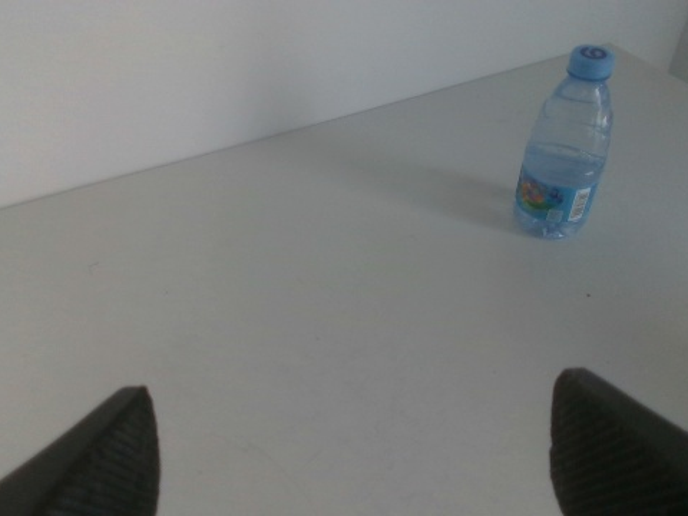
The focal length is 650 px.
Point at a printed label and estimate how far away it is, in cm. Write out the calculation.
Pixel: (551, 202)
Edge pixels: (516, 190), (589, 207)
Span in pixels = sqrt((589 - 516)^2 + (207 - 190)^2) = 75 px
True span ≈ 6.1 cm
Distance from the camera = focal length * true span / span in pixels = 650 * 6.1 / 75 = 52.9 cm
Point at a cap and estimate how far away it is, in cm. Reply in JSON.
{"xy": [592, 58], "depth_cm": 46.7}
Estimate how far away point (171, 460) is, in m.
0.414
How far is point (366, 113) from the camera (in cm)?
72.0
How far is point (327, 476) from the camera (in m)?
0.407
